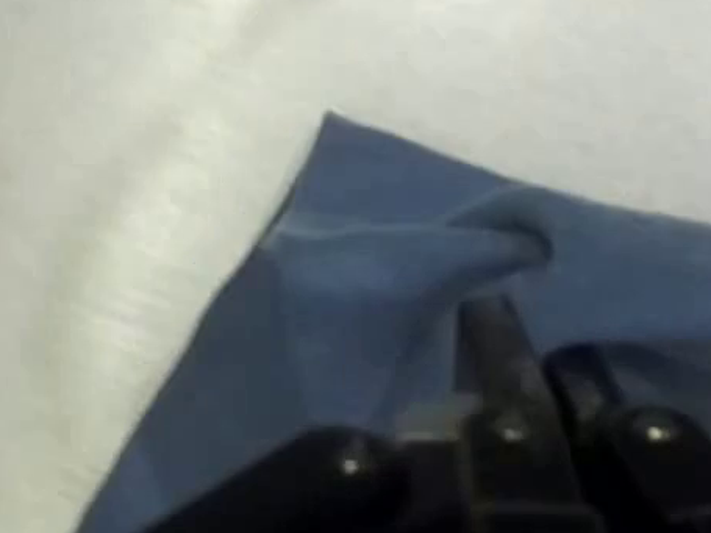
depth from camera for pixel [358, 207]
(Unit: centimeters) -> Roughly 30.2 cm.
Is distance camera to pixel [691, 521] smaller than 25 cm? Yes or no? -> Yes.
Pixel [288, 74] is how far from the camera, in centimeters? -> Roughly 31.3 cm.
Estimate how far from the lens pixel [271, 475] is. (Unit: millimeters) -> Roughly 117 mm.
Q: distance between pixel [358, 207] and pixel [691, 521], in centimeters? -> Roughly 20.2 cm.
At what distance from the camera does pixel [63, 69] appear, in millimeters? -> Roughly 323 mm.
